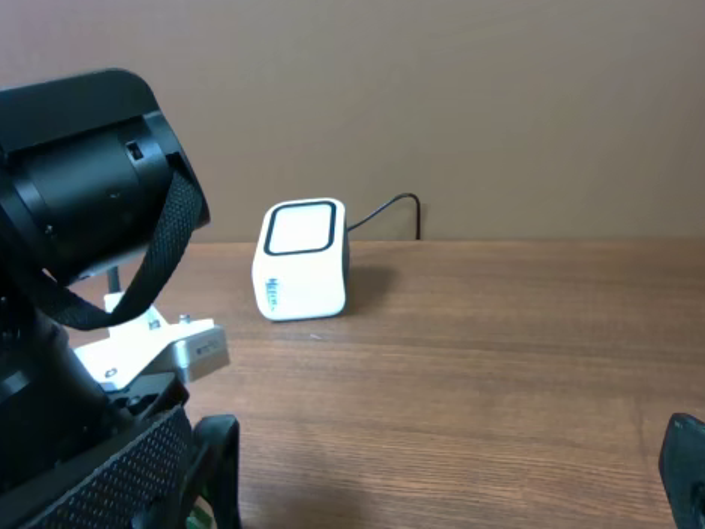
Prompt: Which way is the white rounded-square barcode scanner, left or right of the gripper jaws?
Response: Left.

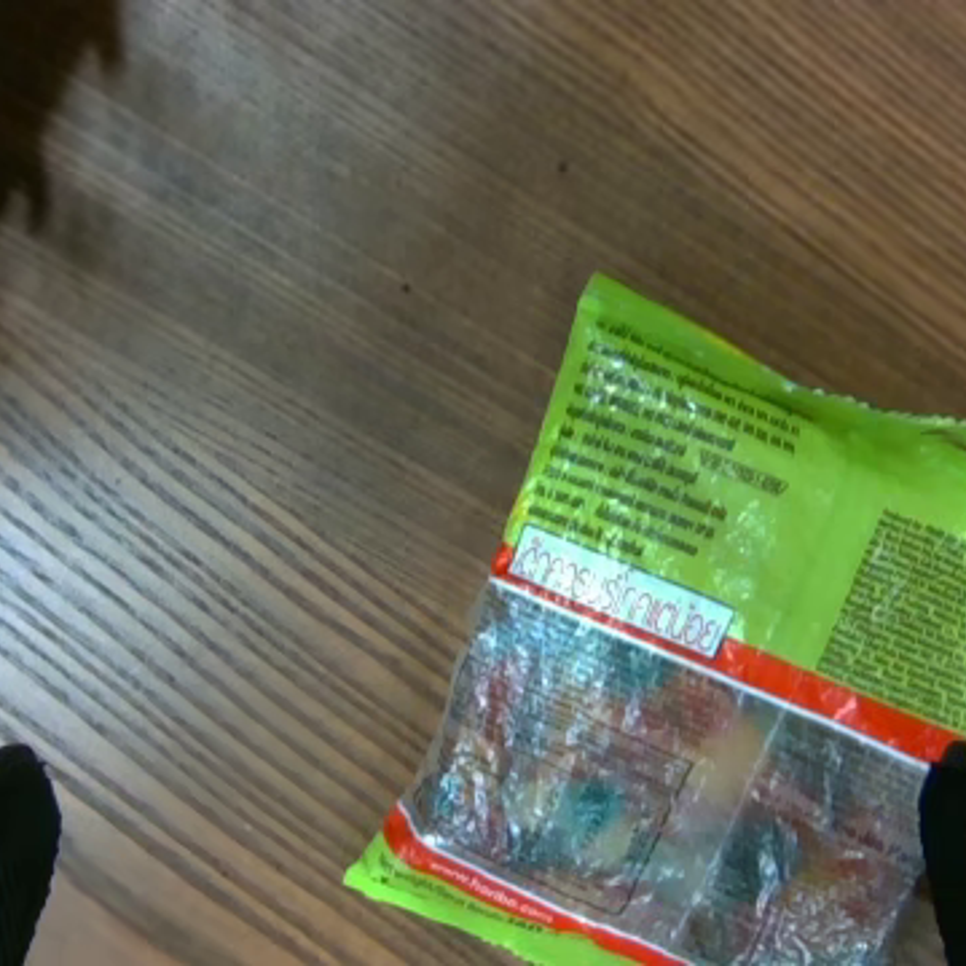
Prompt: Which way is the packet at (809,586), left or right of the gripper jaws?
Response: Right.

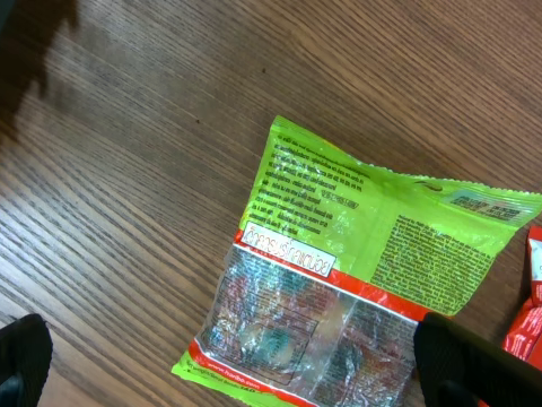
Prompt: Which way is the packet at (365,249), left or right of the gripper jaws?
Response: Right.

